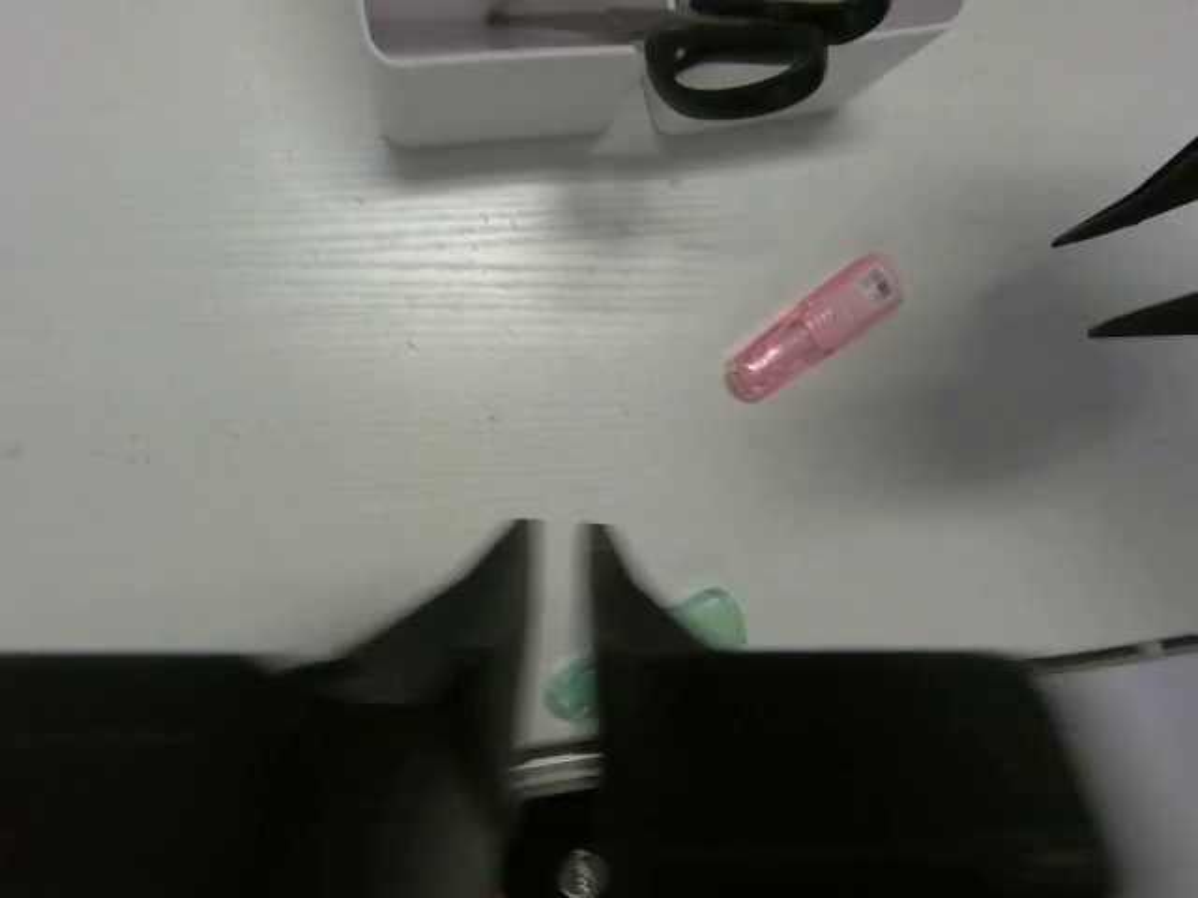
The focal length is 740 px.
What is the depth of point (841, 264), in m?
0.322
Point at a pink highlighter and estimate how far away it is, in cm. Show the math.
Pixel: (863, 294)
Edges: (730, 389), (893, 273)
Apparent span = sqrt((893 - 730)**2 + (389 - 273)**2) = 200 px
Physical span ~ 9.0 cm
Depth = focal length * physical span / apparent span = 740 * 9.0 / 200 = 33.3 cm
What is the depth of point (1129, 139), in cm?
35.0
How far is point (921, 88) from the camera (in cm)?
32.6
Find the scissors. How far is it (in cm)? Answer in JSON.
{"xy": [759, 32], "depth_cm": 18.6}
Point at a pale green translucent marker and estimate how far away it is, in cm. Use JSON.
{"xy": [708, 612], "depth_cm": 9.6}
